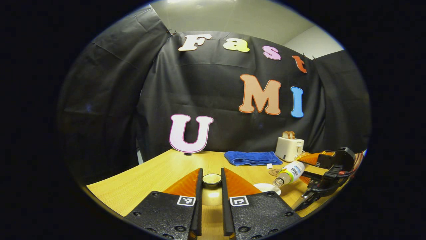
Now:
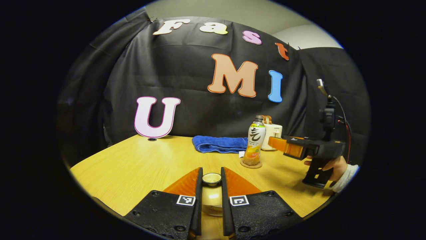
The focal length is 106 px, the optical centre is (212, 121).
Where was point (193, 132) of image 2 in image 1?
[226, 148]
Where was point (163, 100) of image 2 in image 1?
[197, 119]
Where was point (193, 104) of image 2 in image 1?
[225, 123]
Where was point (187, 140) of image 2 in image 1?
[220, 155]
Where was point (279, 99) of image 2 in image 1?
[301, 114]
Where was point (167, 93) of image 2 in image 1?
[200, 112]
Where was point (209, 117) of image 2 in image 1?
[240, 134]
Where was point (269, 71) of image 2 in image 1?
[291, 88]
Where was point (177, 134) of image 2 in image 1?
[211, 149]
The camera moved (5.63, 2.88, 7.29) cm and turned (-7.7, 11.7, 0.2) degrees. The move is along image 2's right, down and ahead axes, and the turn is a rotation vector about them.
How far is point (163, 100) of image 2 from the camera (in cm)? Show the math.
Match in image 1: (197, 119)
Lens distortion: too large to triangulate
Depth by eye: about 56.5 cm
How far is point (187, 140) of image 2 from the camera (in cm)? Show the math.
Match in image 1: (220, 155)
Lens distortion: too large to triangulate
Depth by eye: about 54.8 cm
